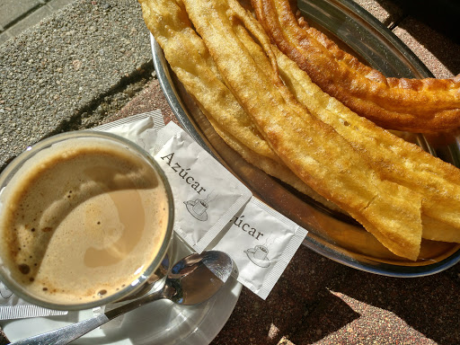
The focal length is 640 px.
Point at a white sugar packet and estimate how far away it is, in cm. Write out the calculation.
Pixel: (198, 188)
Endpoints: (170, 122), (217, 234)
Size in the image = sqrt((217 - 170)^2 + (234 - 122)^2) = 121 px
True size: about 7.0 cm
Distance = focal length * true size / size in the image = 640 * 7.0 / 121 = 37.0 cm
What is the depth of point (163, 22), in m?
0.36
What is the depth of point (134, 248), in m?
0.34
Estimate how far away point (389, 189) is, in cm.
33.8
